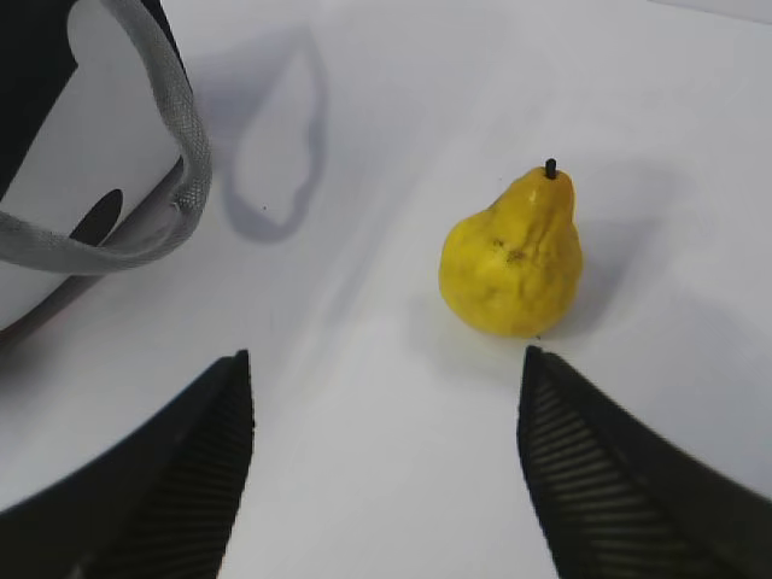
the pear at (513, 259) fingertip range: 16.5 cm
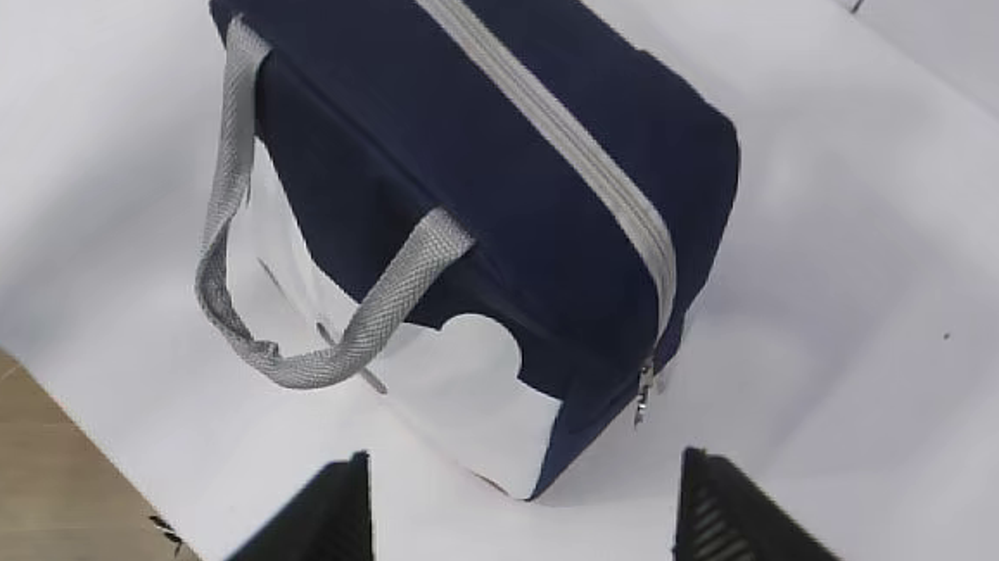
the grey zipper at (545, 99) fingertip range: 23.1 cm
